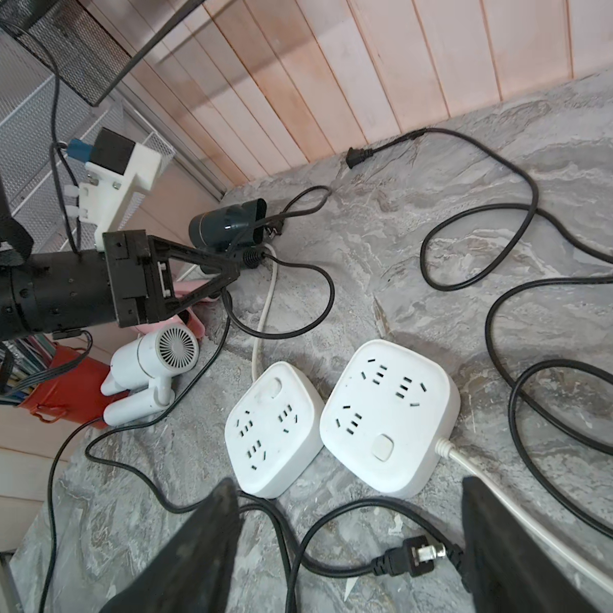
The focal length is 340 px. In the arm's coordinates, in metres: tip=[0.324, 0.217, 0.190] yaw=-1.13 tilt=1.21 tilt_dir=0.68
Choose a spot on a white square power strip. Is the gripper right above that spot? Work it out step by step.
White square power strip: pixel (394, 403)
Going straight down, the gripper lands at: (505, 554)
Offset right in the picture ≈ -0.053 m
Offset up in the picture ≈ 0.090 m
Picture right, in the arm's axes = (cos(yaw), sin(yaw)) = (cos(-1.13), sin(-1.13)) = (0.427, -0.904)
Picture up, in the arm's axes = (-sin(yaw), cos(yaw)) = (0.904, 0.427)
Move = offset right × picture right + offset up × picture up = -0.053 × (0.427, -0.904) + 0.090 × (0.904, 0.427) = (0.059, 0.086) m
Target = tip + move = (0.324, 0.217) + (0.059, 0.086) = (0.383, 0.303) m
Length of the move = √(0.059² + 0.086²) = 0.104 m
Lined up (within 0.02 m)? 0.104 ≥ 0.02, so no
